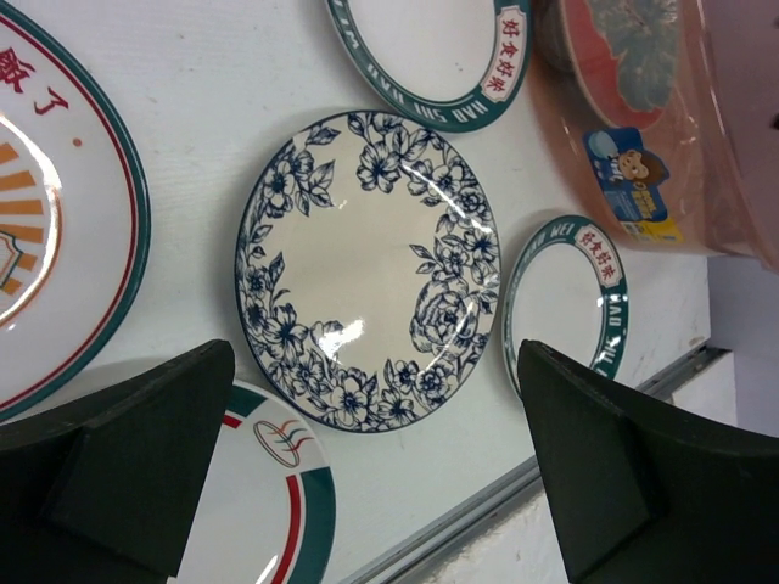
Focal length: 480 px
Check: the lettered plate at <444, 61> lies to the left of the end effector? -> nope
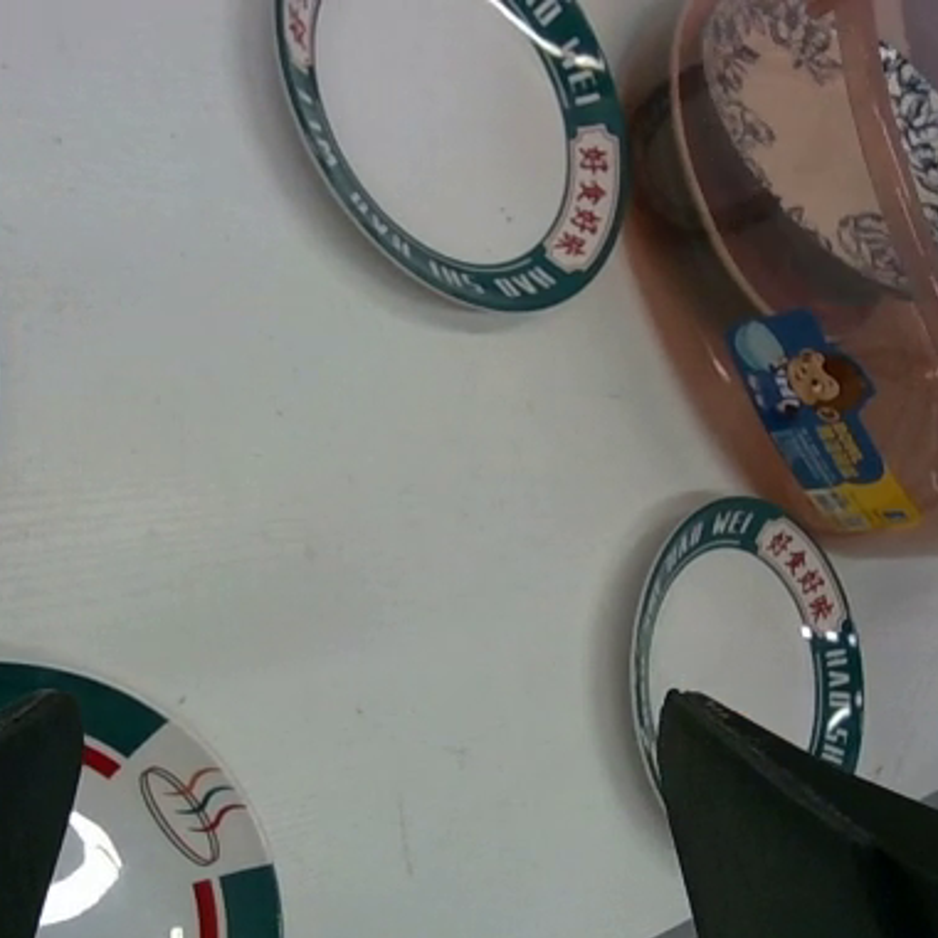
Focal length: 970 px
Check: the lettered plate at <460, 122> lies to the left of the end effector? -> nope
